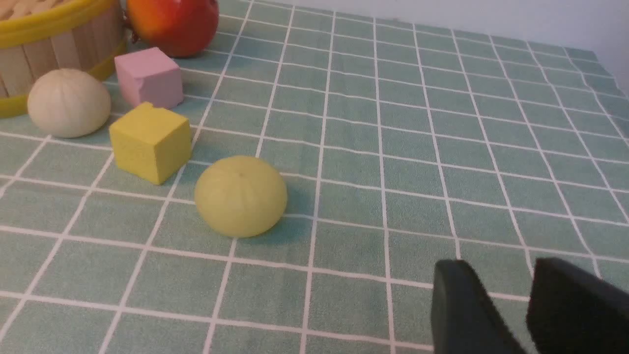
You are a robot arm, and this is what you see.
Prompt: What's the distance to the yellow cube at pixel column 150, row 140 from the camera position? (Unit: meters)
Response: The yellow cube at pixel column 150, row 140 lies at roughly 0.278 meters from the camera.

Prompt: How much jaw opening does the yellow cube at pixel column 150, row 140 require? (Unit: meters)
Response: To fit around the yellow cube at pixel column 150, row 140, the fingers should spread 0.054 meters.

